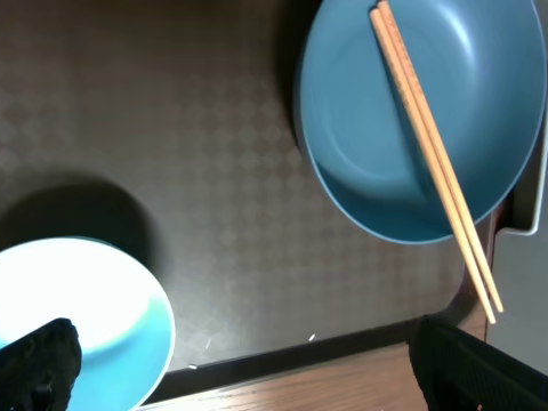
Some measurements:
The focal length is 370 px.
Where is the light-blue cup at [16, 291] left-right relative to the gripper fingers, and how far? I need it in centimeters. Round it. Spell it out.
fourteen centimetres left

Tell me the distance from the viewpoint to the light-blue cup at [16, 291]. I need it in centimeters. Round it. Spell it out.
twenty-three centimetres

